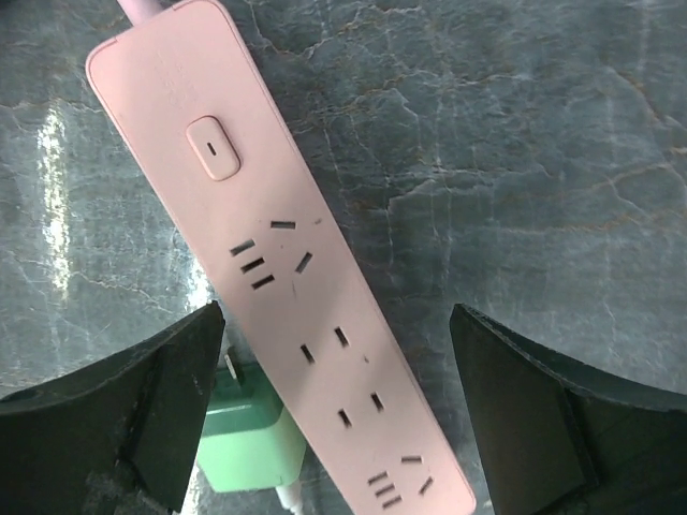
To line up with the gripper, the light green plug must be moved to the right in this image.
Decreasing the gripper's distance from the pink power strip requires a lateral move to the left.
Looking at the image, the light green plug is positioned relative to the pink power strip in this vertical direction: down.
